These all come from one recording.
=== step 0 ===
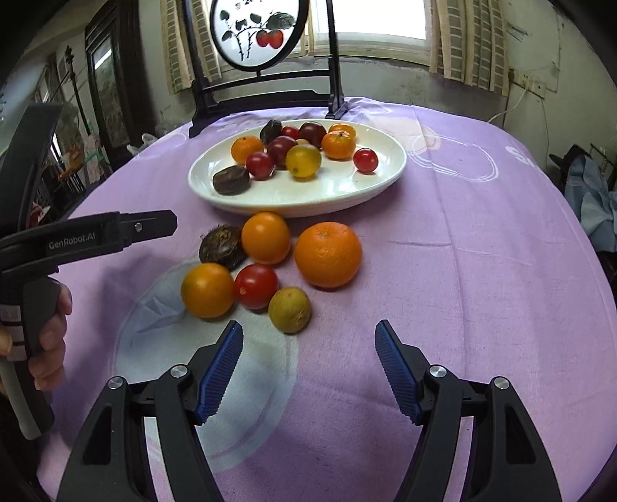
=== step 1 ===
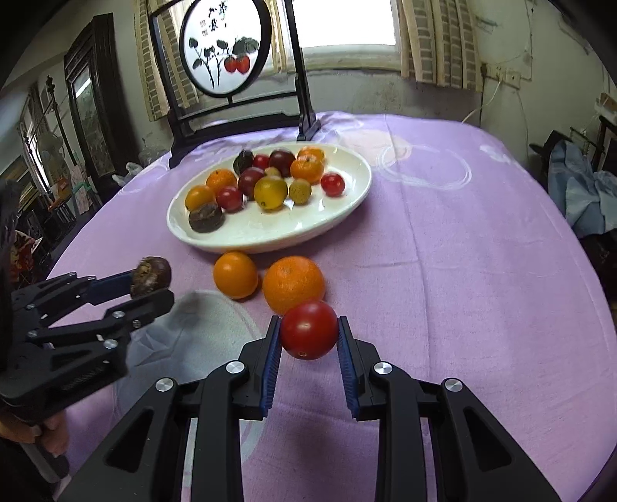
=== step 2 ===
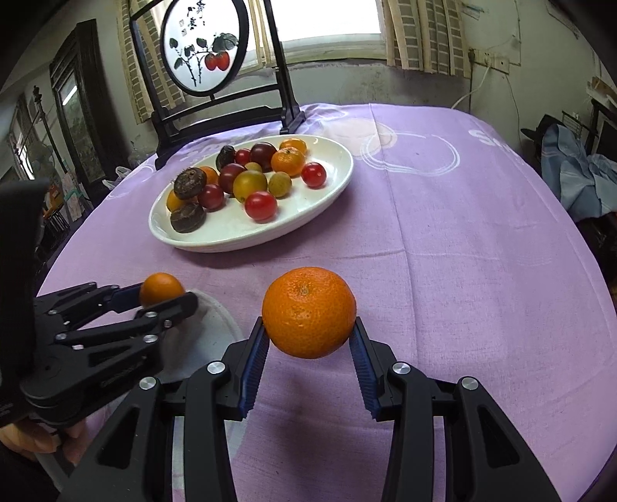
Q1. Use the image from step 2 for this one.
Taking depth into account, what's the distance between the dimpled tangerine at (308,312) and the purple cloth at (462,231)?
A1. ~17.9 centimetres

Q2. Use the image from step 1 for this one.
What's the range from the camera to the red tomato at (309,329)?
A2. Maybe 10.6 centimetres.

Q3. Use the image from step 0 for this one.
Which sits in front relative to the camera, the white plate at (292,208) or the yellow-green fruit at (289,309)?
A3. The yellow-green fruit is nearer.

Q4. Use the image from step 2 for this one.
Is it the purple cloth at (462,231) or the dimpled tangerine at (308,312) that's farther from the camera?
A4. The purple cloth is more distant.

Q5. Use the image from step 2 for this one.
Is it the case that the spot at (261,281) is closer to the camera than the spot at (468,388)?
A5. no

